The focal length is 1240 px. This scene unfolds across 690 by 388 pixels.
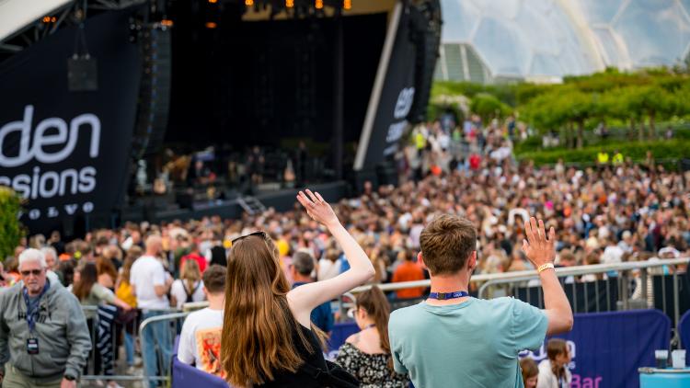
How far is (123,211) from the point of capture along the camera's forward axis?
2302 cm

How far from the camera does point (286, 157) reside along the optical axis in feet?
102

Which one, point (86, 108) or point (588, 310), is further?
point (86, 108)

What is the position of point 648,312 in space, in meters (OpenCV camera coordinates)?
(2.23, 0.87, 9.09)

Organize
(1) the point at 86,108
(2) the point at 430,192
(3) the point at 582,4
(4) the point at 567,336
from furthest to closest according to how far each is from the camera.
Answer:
(3) the point at 582,4 → (2) the point at 430,192 → (1) the point at 86,108 → (4) the point at 567,336

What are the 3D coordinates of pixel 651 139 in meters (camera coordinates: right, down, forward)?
(11.10, -1.98, 44.69)

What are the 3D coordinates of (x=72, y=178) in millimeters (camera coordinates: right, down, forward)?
(-4791, -267, 21703)

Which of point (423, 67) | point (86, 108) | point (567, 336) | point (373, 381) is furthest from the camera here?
point (423, 67)

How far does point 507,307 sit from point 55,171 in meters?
18.1

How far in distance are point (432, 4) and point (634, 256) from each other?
18.9 meters

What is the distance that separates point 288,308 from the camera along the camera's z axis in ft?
14.7

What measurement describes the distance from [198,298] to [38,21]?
10215 mm

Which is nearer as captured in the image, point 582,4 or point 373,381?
point 373,381

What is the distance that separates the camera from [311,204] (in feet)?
15.4

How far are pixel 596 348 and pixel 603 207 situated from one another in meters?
14.1

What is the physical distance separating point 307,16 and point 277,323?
27045mm

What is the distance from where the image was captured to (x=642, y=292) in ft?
33.6

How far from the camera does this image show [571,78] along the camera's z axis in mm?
64562

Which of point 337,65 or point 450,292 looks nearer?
point 450,292

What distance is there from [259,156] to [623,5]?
169 feet

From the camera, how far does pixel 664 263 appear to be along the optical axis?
977 centimetres

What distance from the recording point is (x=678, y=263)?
10.1 m

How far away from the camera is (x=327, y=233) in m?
18.3
